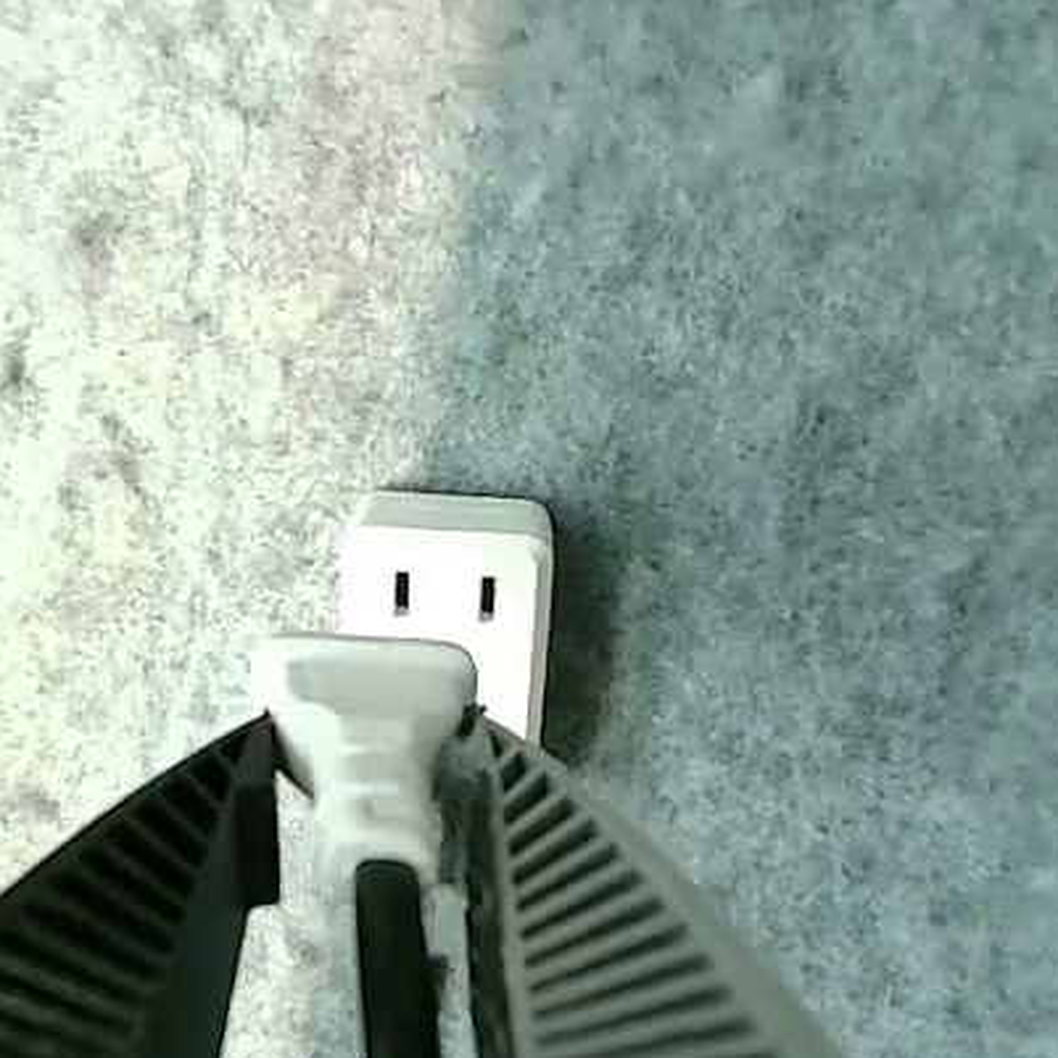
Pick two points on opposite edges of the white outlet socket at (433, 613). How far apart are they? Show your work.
Physical span ≈ 3.0 cm
Edges: (338, 607), (548, 622)
Span in the image = √((548 - 338)² + (622 - 607)²) = 211 px
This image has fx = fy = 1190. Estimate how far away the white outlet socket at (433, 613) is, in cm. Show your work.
Distance = focal length · physical span / span in the image = 1190 · 3.0 / 211 = 16.9 cm
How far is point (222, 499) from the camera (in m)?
0.192
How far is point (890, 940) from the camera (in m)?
0.192
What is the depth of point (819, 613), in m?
0.181
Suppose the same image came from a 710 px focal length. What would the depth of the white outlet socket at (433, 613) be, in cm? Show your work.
Distance = focal length · physical span / span in the image = 710 · 3.0 / 211 = 10.1 cm
